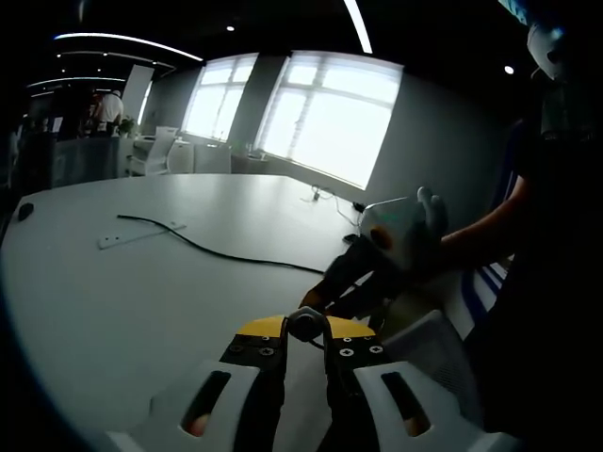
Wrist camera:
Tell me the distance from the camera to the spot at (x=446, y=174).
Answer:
approximately 1.82 metres
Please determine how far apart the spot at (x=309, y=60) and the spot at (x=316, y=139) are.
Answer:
approximately 1.43 metres
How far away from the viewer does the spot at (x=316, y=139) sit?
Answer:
approximately 2.54 metres
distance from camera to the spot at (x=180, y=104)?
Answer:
approximately 3.59 metres
